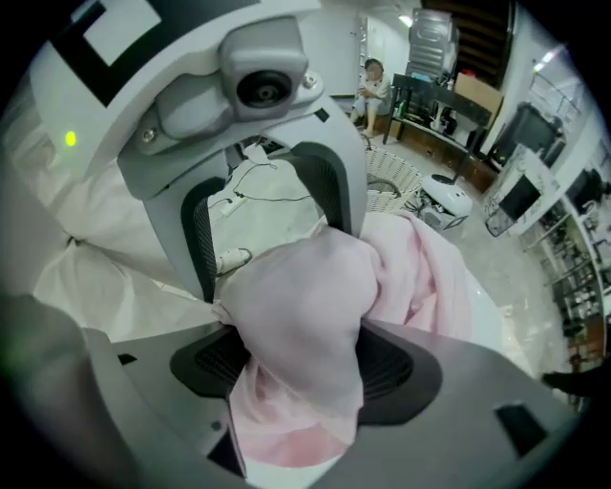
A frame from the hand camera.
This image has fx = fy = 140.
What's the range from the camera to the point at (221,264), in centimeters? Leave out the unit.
71.2
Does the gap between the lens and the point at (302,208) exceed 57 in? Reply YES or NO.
NO
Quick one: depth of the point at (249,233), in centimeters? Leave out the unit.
89.4
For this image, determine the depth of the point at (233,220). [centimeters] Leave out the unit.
96.6
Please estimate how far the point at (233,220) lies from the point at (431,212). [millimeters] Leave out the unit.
1355
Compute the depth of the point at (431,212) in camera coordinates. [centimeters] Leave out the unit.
73.3
